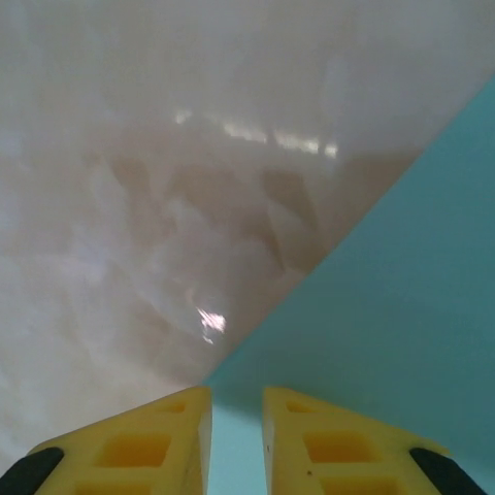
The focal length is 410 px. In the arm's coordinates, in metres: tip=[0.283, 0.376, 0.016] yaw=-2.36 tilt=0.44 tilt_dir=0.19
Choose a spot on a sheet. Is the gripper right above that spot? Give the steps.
Sheet: at (441, 258)
Spot straight below the gripper: (247, 390)
Offset right in the picture ≈ 0.039 m
Offset up in the picture ≈ 0.037 m
Picture right, in the arm's axes = (cos(yaw), sin(yaw)) = (cos(-2.36), sin(-2.36)) = (-0.710, -0.704)
Picture up, in the arm's axes = (-sin(yaw), cos(yaw)) = (0.704, -0.710)
Move = offset right · picture right + offset up · picture up = 0.039 · (-0.710, -0.704) + 0.037 · (0.704, -0.710) = (-0.002, -0.054) m
Goal = tip + move = (0.283, 0.376) + (-0.002, -0.054) = (0.281, 0.322) m
Distance to move = √((-0.002)² + (-0.054)²) = 0.054 m
Lined up (within 0.02 m)? 0.054 ≥ 0.02, so no
